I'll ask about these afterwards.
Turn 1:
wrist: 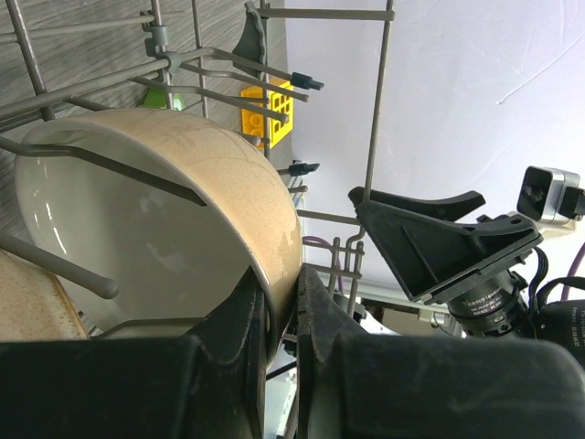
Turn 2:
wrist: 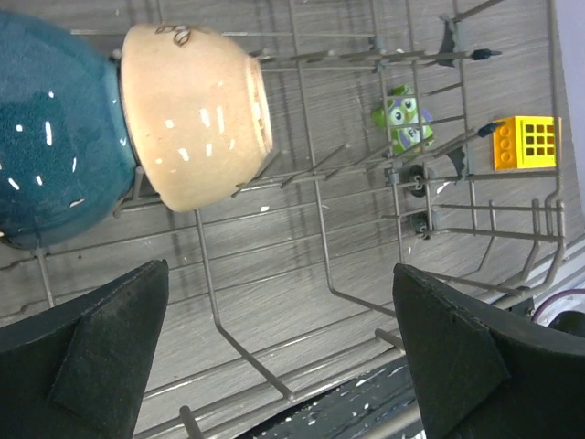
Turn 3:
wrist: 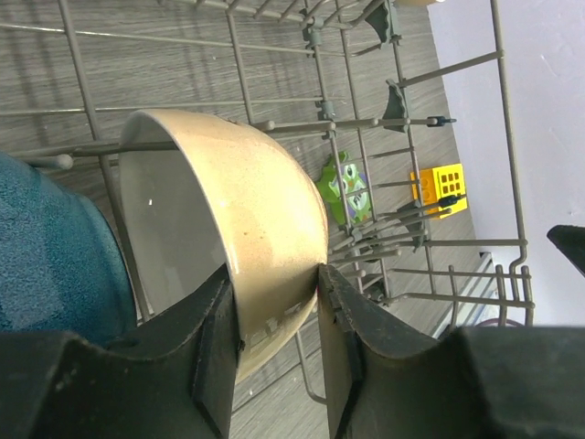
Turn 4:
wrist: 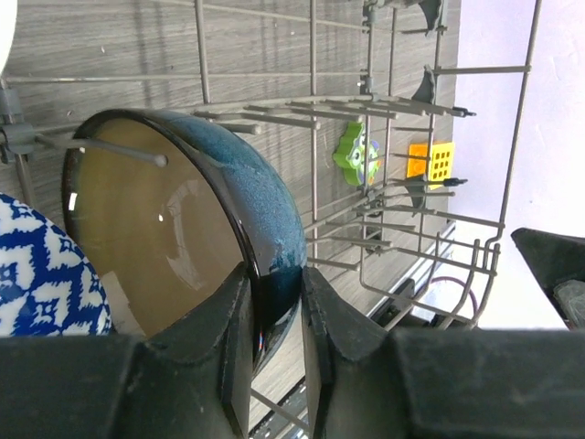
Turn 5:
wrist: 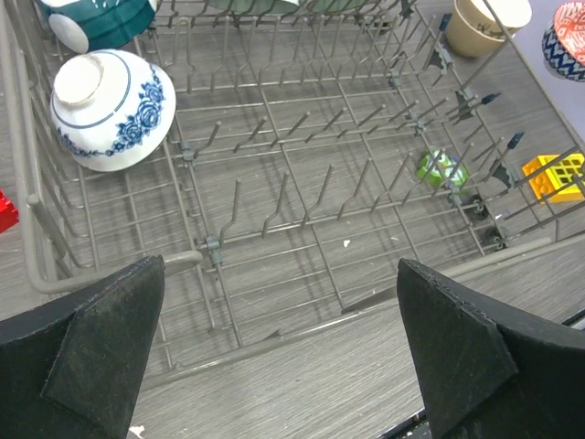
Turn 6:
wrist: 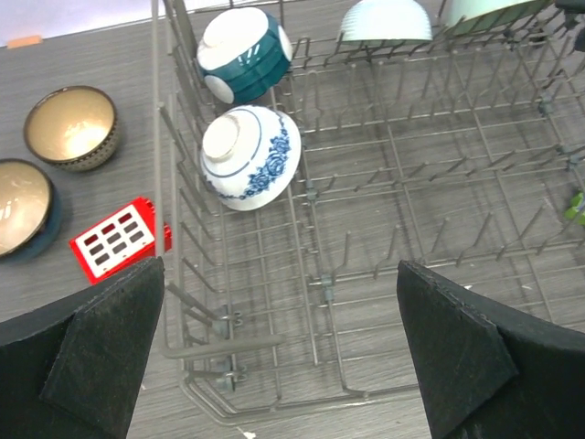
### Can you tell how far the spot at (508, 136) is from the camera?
51.5 cm

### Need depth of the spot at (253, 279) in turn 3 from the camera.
11.8 cm

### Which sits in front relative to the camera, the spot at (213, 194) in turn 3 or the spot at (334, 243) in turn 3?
The spot at (213, 194) in turn 3

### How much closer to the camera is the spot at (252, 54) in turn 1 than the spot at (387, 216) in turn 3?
16.9 cm

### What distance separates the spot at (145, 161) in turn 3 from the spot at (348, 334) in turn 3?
14.7 cm

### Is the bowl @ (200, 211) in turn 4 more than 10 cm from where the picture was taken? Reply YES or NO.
YES

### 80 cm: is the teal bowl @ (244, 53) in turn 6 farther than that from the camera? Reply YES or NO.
NO

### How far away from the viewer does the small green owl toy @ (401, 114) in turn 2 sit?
41.6 cm

